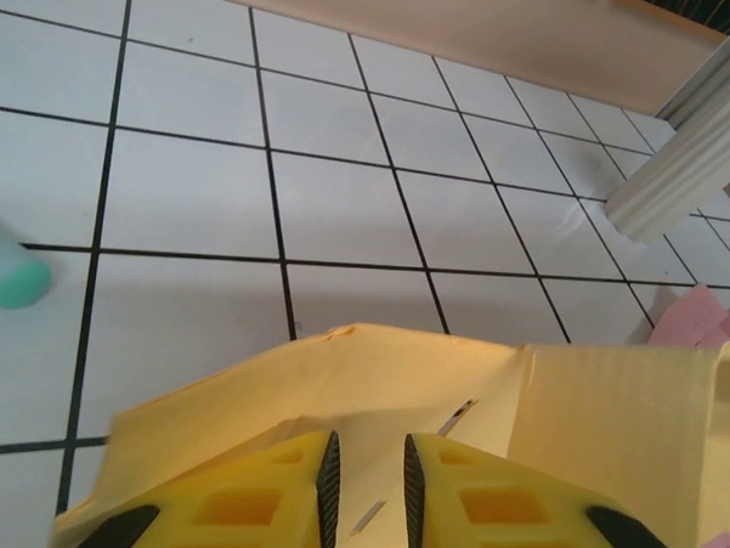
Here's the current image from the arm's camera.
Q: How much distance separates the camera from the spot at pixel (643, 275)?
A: ~42.5 centimetres
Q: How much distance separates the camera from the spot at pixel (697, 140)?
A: ~38.6 centimetres
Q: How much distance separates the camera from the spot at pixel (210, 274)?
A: ~26.5 centimetres
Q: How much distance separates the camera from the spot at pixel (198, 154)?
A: ~31.5 centimetres
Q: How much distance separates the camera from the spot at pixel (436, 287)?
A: ~32.2 centimetres
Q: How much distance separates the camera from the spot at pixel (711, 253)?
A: ~49.7 centimetres
